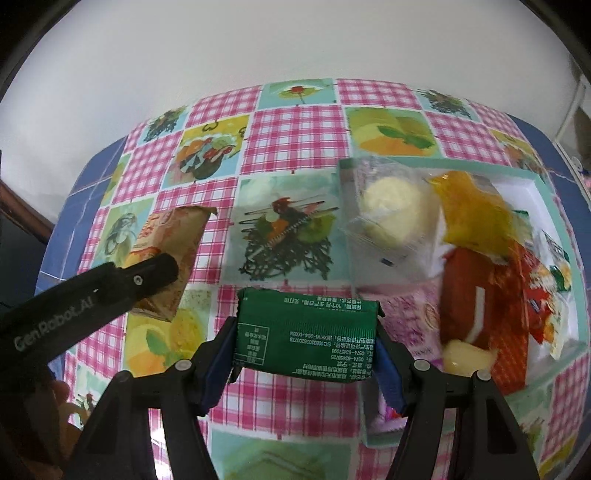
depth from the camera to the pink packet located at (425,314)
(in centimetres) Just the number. 12.4
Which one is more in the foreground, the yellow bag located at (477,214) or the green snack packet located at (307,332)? green snack packet
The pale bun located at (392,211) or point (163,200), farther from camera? point (163,200)
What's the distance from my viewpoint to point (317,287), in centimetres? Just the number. 18.0
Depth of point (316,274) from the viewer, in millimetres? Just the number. 185
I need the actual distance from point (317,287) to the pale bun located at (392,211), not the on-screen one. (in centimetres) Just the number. 8.3
